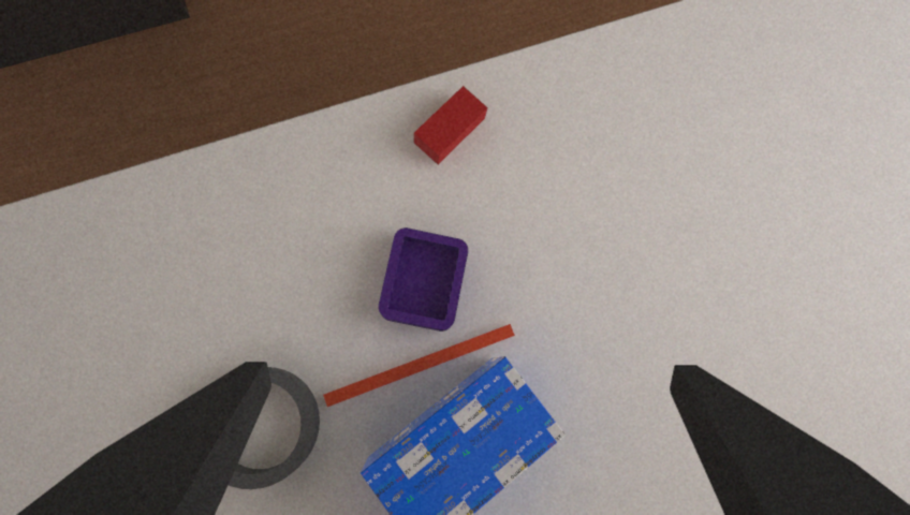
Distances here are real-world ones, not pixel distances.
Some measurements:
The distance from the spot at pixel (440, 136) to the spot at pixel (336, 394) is 10.2 inches.
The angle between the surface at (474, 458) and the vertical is 90°.
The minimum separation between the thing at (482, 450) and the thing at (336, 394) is 0.5 inches.
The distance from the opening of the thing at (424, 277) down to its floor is 0.7 inches.
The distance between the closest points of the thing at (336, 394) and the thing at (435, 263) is 0.6 inches.
